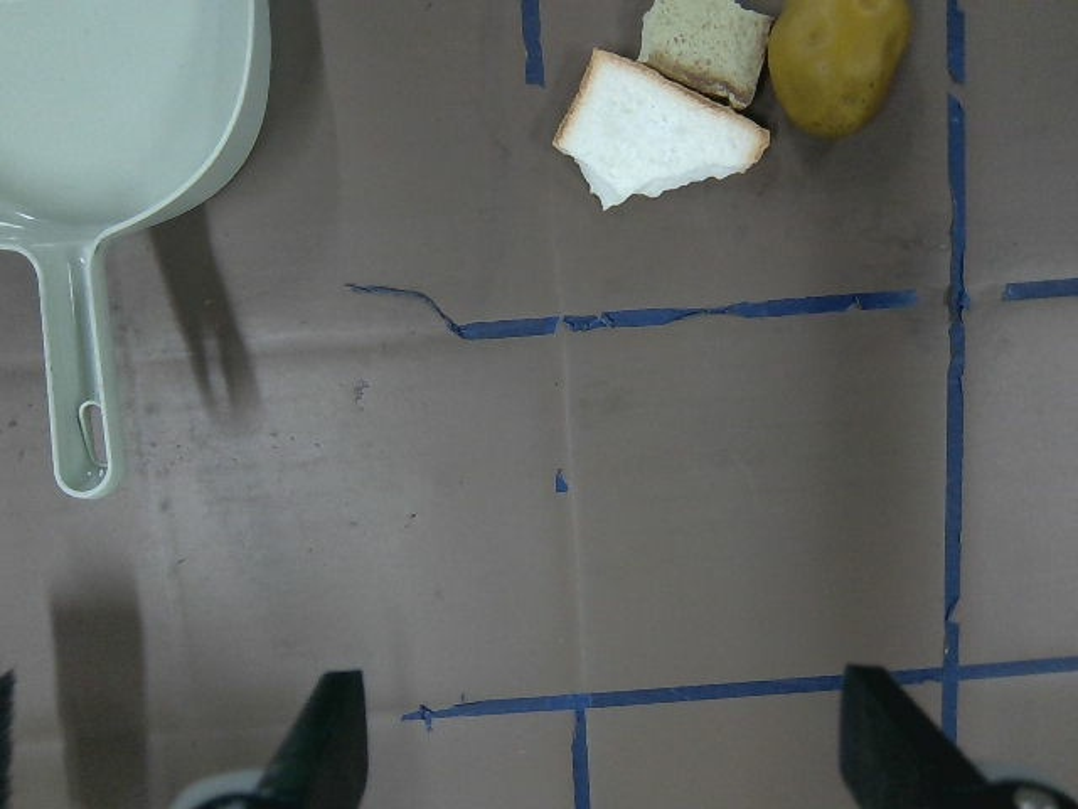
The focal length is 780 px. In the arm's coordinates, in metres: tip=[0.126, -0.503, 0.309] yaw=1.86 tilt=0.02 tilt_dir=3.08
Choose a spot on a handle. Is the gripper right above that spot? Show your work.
Handle: at (80, 369)
Going straight down, the gripper lands at: (560, 452)
Error right in the image ≈ -0.241 m
Error up in the image ≈ 0.060 m
Image right, in the arm's axes = (cos(yaw), sin(yaw)) = (cos(1.86), sin(1.86)) = (-0.285, 0.958)
Image up, in the arm's axes = (-sin(yaw), cos(yaw)) = (-0.958, -0.285)
Move = error right × image right + error up × image up = -0.241 × (-0.285, 0.958) + 0.060 × (-0.958, -0.285) = (0.011, -0.248) m
Goal = tip + move = (0.126, -0.503) + (0.011, -0.248) = (0.137, -0.751) m
Distance to move = √(0.011² + (-0.248)²) = 0.248 m
Lined up (within 0.02 m)? 0.248 ≥ 0.02, so no
